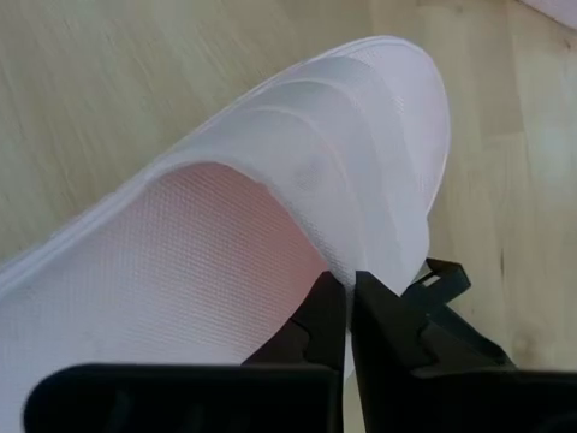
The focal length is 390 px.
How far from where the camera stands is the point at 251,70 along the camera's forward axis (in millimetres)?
348

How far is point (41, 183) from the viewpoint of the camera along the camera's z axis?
1.065ft

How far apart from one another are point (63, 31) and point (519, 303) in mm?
471

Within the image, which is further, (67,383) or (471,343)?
(471,343)

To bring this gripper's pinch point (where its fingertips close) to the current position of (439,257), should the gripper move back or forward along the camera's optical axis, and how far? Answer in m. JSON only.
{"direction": "forward", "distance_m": 0.241}

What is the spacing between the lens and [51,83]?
33.2cm

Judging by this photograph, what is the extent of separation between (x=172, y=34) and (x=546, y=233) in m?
0.39

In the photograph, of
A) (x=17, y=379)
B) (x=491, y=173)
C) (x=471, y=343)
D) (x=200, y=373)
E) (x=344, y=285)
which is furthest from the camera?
(x=491, y=173)

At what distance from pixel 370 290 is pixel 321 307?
0.01m

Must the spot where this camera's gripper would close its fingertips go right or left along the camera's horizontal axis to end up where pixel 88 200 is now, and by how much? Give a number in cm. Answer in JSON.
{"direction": "left", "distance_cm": 17.9}

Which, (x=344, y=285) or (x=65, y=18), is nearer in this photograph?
(x=344, y=285)

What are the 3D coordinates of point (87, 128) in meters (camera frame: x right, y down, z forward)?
(-0.166, -0.073, 0.331)

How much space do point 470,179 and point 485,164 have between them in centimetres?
2.2

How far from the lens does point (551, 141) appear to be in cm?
37.0

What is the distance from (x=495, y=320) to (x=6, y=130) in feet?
1.48

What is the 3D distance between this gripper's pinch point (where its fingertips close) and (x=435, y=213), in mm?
274

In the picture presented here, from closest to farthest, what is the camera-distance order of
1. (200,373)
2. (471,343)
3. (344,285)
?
1. (200,373)
2. (344,285)
3. (471,343)

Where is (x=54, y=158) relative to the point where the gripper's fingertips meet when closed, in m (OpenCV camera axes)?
(-0.206, -0.068, 0.218)

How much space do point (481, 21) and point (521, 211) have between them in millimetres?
191

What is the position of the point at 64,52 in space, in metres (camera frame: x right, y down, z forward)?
(-0.186, -0.137, 0.335)

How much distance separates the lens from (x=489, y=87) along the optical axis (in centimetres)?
36.8

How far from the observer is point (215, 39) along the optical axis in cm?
34.8

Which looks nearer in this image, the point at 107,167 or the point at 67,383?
the point at 67,383

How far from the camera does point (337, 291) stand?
87 millimetres

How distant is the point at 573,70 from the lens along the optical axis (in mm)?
378

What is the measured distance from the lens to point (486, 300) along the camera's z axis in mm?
350

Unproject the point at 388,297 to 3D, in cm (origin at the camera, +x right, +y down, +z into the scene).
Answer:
(2.2, 1.7, 8.2)
